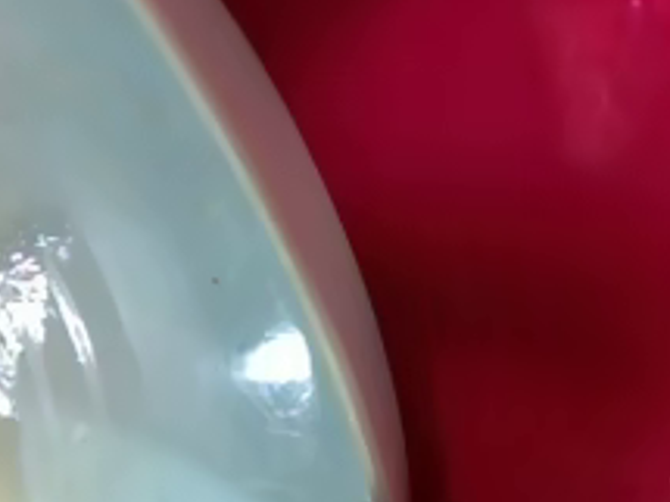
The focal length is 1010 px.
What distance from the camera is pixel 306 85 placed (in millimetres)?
87

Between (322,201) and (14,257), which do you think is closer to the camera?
(322,201)

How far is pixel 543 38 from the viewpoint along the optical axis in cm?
7.5

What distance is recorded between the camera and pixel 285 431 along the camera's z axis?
4.08 inches

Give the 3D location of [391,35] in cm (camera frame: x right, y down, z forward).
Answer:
(0.5, -1.7, 8.1)

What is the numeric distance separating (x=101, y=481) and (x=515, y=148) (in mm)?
67

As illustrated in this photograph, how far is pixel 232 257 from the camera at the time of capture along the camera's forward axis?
97 millimetres

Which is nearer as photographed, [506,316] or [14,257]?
[506,316]

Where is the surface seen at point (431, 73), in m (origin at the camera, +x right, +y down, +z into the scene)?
(0.008, -0.014, 0.080)

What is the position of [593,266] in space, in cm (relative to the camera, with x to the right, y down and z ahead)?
(2.1, 0.1, 8.2)

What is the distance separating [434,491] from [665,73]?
48mm

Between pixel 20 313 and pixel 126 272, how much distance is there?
17 mm

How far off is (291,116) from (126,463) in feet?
0.159

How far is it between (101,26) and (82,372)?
1.61 inches

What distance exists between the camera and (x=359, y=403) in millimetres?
92

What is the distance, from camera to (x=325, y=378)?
0.317 feet

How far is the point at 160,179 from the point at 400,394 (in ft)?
0.100

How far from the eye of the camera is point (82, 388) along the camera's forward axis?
0.115 m

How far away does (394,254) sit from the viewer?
9.0cm

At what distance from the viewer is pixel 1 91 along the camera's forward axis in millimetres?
101
